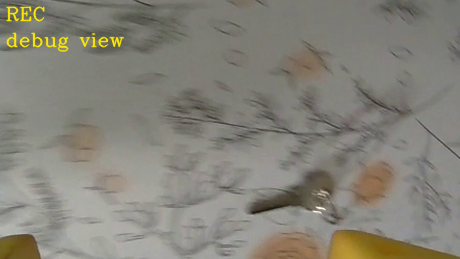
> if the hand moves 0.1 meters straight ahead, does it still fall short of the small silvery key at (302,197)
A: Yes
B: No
B
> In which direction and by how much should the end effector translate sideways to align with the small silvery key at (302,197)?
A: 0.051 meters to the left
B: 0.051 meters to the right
B
